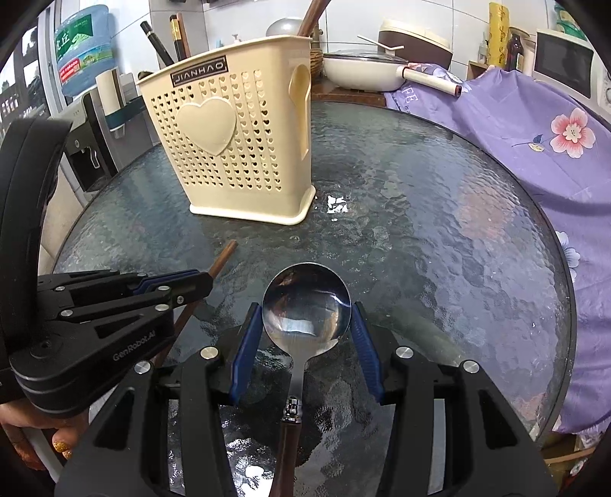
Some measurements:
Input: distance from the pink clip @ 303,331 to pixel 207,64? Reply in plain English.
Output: I can't answer that: there isn't a pink clip in the photo.
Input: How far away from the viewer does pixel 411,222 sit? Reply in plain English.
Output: Pixel 411,222 has a depth from the camera of 20.9 centimetres.
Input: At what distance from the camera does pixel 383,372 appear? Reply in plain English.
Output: In camera coordinates, pixel 383,372 has a depth of 7.0 centimetres.
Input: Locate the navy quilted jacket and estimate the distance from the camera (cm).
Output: I can't spot any navy quilted jacket.
